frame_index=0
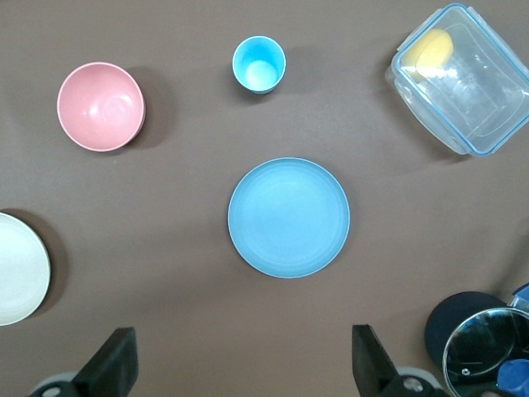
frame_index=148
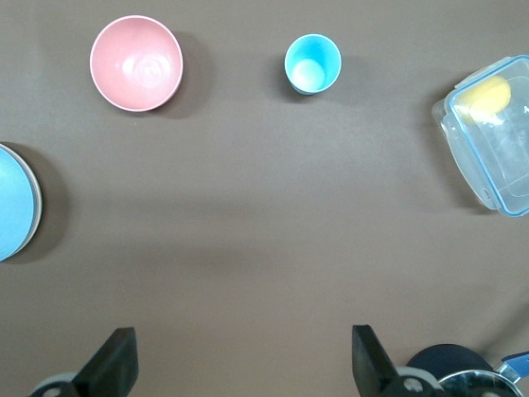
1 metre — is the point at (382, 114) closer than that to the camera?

Yes.

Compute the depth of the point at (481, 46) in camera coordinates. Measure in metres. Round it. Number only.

0.55

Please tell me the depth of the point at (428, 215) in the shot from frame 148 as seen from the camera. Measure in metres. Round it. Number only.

0.58

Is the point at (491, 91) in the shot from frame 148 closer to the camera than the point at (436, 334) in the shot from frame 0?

Yes.

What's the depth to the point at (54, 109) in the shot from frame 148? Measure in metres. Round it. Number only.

0.58

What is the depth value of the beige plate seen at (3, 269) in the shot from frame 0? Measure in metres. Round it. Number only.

0.62

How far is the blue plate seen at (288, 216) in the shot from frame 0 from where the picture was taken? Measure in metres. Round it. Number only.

0.61

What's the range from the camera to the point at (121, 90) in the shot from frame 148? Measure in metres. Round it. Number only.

0.55

